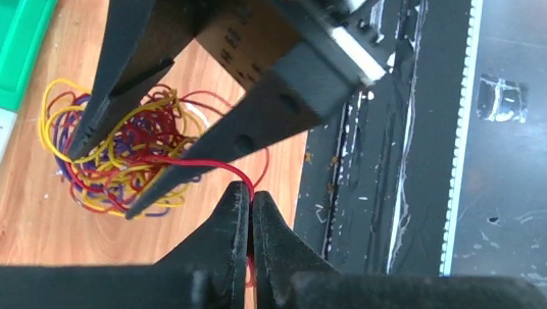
Work out which of pixel [235, 113] and pixel [533, 201] is closer to the camera. pixel [235, 113]
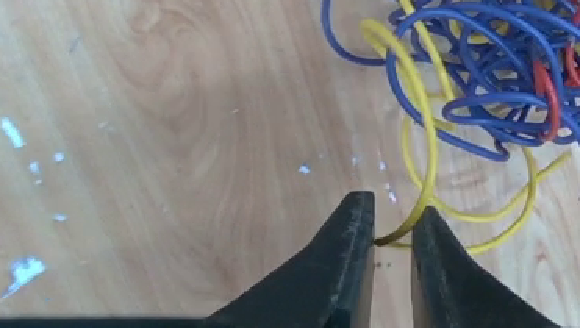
Work out which of pixel [541, 294] and pixel [569, 39] is closer to the camera. pixel [569, 39]
